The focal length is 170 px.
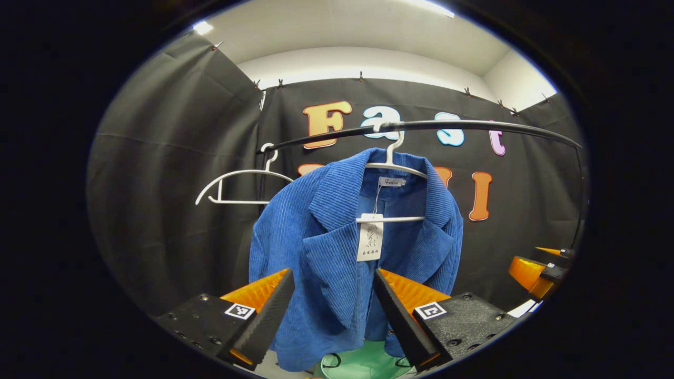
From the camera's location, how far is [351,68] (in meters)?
0.89

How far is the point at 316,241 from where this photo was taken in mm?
204

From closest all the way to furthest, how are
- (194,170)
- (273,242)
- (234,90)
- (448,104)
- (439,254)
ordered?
(273,242) < (439,254) < (194,170) < (234,90) < (448,104)

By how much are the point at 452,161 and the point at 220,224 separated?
4.218ft

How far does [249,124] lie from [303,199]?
0.99 metres

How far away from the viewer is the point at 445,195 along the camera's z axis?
266 mm

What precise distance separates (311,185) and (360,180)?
2.61 inches

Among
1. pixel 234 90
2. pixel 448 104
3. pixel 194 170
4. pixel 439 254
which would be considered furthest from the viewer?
pixel 448 104

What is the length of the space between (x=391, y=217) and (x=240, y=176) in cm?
87.1

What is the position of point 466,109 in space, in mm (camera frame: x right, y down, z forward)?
(858, -626, 740)

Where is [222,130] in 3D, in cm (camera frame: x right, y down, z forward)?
(-60.8, -37.1, 68.7)

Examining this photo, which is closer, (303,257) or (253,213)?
(303,257)

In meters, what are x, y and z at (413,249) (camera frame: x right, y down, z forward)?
(0.145, 0.124, 0.281)

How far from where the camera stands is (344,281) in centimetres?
20.1

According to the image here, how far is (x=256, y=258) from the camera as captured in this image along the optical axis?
20.9cm

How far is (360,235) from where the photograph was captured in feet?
0.87

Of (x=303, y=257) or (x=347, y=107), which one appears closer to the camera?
(x=303, y=257)

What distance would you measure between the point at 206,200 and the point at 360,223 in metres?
0.74

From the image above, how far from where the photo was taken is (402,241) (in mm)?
304

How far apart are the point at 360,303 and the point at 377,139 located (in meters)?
0.82

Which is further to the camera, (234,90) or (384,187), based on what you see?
(234,90)

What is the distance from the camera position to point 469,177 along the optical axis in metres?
0.74

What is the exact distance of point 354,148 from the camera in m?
0.85
